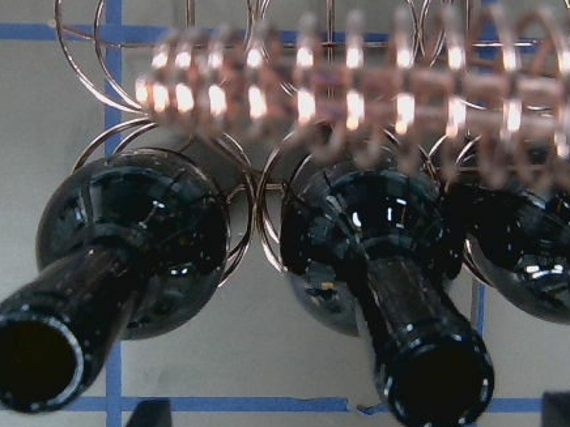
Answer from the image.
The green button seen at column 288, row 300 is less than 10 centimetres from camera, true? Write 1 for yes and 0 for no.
I can't tell, because I don't see any green button.
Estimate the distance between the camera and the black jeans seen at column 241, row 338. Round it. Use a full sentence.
I'd need a view that shows the black jeans, and this one doesn't.
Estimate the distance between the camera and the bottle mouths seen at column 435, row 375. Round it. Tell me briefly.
14 centimetres from the camera.
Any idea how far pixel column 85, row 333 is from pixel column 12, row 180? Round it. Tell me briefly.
Looks like 28 centimetres.
